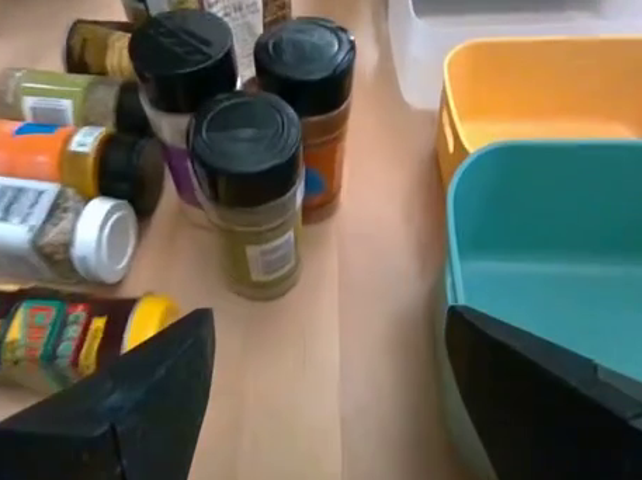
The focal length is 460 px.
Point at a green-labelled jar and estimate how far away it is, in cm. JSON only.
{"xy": [246, 124], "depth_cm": 17.1}
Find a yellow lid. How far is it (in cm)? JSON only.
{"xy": [155, 313], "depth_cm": 20.0}
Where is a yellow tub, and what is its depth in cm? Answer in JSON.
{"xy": [548, 86], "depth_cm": 28.3}
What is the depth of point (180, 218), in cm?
28.1
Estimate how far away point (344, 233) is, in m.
0.27
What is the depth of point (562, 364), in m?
0.07
